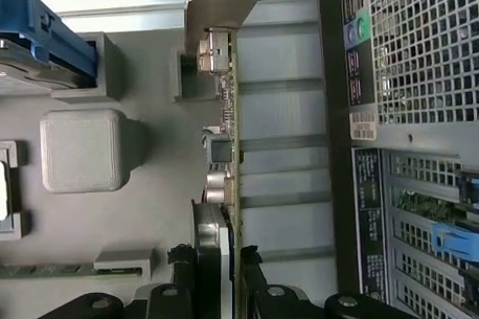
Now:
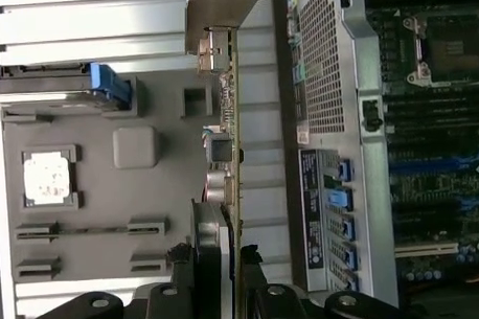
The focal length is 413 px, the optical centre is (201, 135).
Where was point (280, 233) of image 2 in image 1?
[320, 269]
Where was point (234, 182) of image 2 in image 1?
moved
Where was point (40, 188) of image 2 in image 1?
out of view
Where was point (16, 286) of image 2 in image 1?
out of view
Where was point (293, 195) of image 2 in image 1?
[344, 214]
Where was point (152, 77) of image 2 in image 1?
[132, 41]
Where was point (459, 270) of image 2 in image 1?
out of view
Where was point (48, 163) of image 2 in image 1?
out of view
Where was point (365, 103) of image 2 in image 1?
out of view
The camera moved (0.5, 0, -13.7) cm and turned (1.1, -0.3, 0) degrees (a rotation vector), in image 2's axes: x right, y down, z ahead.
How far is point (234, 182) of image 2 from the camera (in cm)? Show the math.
Same point in image 1: it moved, so can't triangulate
Depth ≈ 14.9 cm
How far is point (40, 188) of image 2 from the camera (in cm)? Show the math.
Same point in image 1: out of view, so can't triangulate
Depth ≈ 40.0 cm
